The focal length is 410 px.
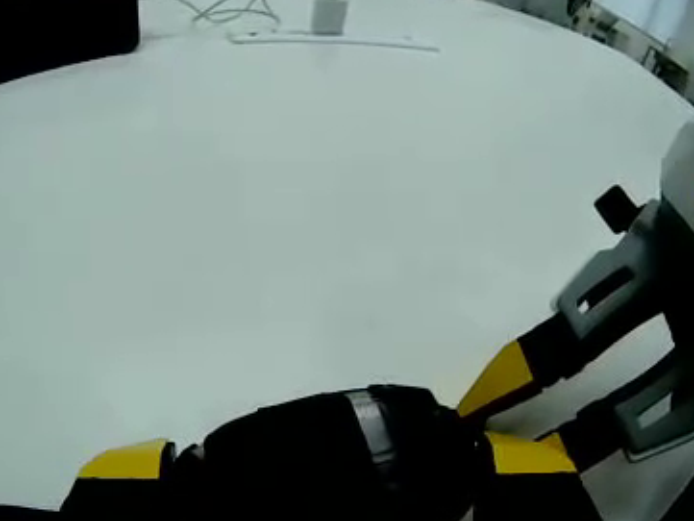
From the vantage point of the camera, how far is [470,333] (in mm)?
212

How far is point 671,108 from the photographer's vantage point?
831 mm

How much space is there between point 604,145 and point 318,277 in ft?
1.48

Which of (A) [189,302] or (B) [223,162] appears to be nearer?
(A) [189,302]

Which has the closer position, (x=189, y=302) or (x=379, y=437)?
(x=379, y=437)

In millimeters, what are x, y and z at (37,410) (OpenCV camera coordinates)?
(-137, 69, 135)

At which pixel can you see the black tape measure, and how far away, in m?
(323,498), 0.074 m

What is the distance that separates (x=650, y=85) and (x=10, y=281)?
153.5cm

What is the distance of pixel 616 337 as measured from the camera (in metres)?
0.14

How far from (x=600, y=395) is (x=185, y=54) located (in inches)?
19.00

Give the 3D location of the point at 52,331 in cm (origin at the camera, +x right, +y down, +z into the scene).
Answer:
(-14.4, 3.7, 16.2)

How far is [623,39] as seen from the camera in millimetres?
3292

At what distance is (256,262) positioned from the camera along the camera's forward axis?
217mm

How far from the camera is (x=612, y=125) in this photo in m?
0.52

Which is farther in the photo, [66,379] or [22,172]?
[22,172]

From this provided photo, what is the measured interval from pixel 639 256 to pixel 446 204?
157 millimetres

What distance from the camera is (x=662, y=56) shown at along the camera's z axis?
9.319 feet

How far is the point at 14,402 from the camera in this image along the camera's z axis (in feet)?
0.44
